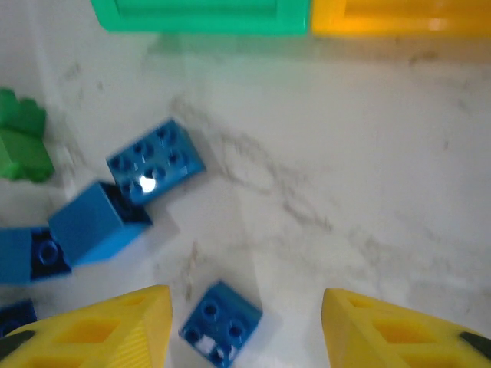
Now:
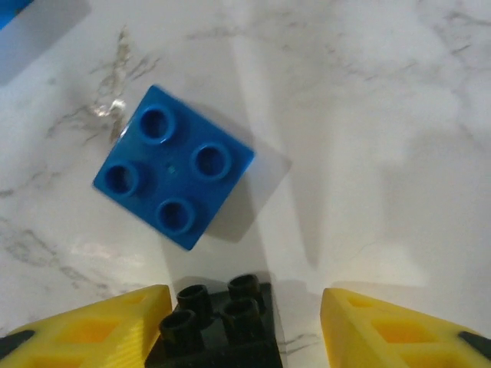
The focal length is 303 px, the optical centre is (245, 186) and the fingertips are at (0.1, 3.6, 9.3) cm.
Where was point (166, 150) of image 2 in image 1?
[215, 323]
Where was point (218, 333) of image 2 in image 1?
out of view
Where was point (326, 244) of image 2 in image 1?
out of view
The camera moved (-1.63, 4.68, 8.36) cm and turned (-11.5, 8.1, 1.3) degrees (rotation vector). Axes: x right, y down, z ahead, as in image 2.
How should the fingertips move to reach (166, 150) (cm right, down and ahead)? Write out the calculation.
Same point in image 1: (215, 323)
Lens distortion: small
With the camera's turn undone = (215, 323) rotated by (11.5, -8.1, -1.3) degrees = (177, 258)
Disparity in y = 258 - 150 = 108 px
Pixels from centre = 258 - 186 = 72 px
Depth = (focal length * move down - pixels from centre * move ahead) / disparity = (303 * 4.68 - 72 * 8.36) / 108 = (1418.04 - 601.92) / 108 = 816.12 / 108 = 7.6 cm
Right of the camera = (x - centre x) * depth / focal length = (166 - 245) * 7.6 / 303 = -2.0 cm
Down from the camera = (y - centre y) * depth / focal length = (150 - 186) * 7.6 / 303 = -0.9 cm
Offset = (right, down, depth) - fingertips = (-2.0, -0.9, 7.6) - (0.1, 3.6, 9.3) = (-2.1, -4.5, -1.7) cm
Would closing now pinch that exact spot? no
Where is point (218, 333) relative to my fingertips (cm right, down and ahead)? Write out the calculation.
Same point in image 1: out of view, so can't triangulate
Depth: about 8.3 cm
Right of the camera = (x - centre x) * depth / focal length = (218 - 245) * 8.3 / 303 = -0.7 cm
Down from the camera = (y - centre y) * depth / focal length = (333 - 186) * 8.3 / 303 = 4.0 cm
Offset = (right, down, depth) - fingertips = (-0.7, 4.0, 8.3) - (0.1, 3.6, 9.3) = (-0.8, 0.4, -1.0) cm
Would closing now pinch that exact spot? yes
